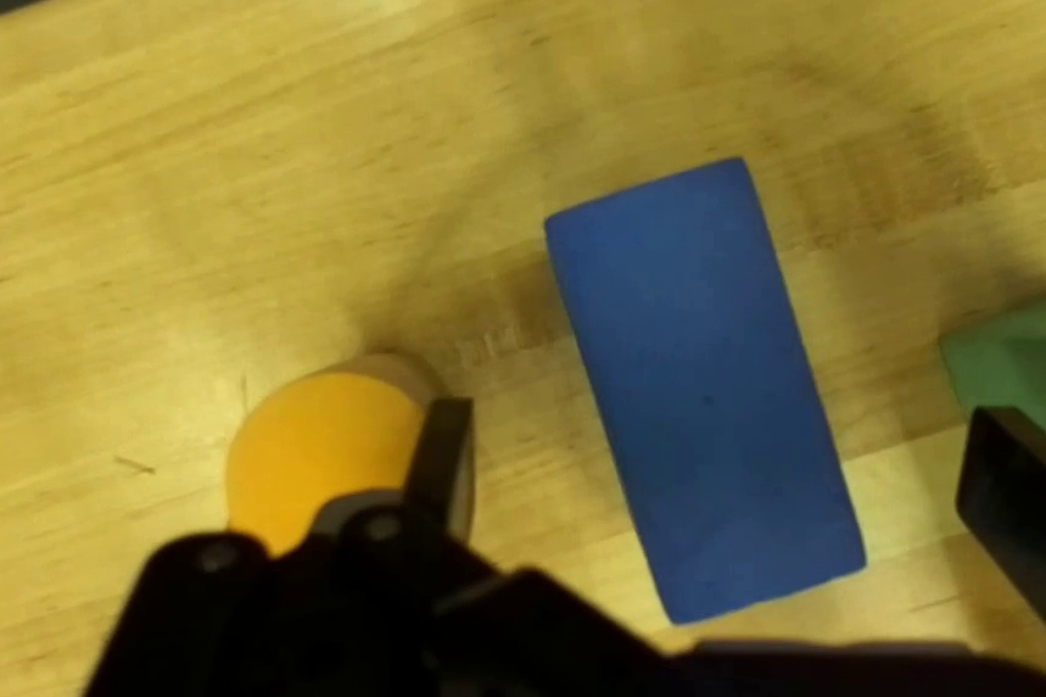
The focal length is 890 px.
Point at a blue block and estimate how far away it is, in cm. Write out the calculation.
Location: (663, 247)
Edge pixels: (640, 186), (771, 598)
Span in pixels = sqrt((771 - 640)^2 + (598 - 186)^2) = 432 px
True span: about 7.4 cm
Depth = focal length * true span / span in pixels = 890 * 7.4 / 432 = 15.2 cm
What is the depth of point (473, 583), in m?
0.099
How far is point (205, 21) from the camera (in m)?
0.229
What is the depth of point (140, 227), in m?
0.229
